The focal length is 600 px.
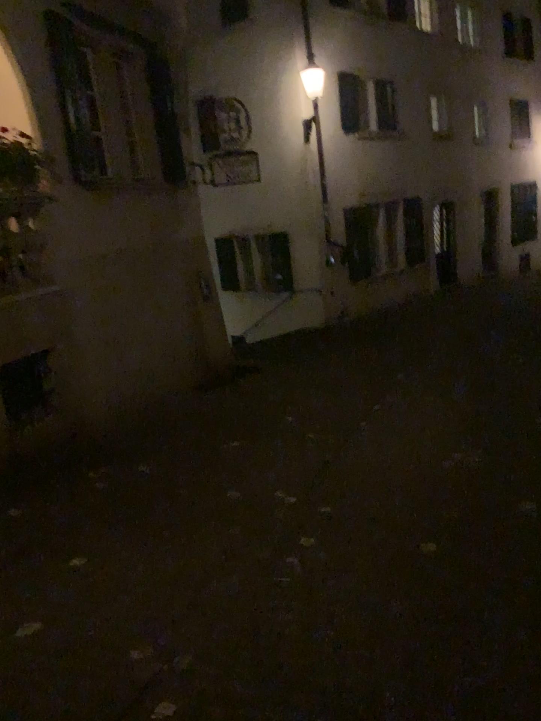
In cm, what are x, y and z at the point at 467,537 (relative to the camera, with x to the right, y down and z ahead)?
(112, 105, 339)

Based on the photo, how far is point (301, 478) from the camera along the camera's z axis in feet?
15.2

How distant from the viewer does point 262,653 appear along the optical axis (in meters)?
2.51

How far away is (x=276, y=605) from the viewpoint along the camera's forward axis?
2881mm

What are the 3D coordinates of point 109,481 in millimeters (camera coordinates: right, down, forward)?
(-1251, 1014, 4719)

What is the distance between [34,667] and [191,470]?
246cm

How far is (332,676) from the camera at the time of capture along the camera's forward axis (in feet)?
7.63

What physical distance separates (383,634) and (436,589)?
0.46 m

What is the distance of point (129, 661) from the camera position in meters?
2.54

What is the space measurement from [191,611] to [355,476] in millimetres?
2006

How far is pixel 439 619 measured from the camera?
2625mm

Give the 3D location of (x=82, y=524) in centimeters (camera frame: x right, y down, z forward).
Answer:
(-123, 113, 396)

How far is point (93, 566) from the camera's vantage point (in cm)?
339

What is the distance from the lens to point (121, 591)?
10.2 feet

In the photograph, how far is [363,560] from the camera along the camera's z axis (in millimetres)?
3246
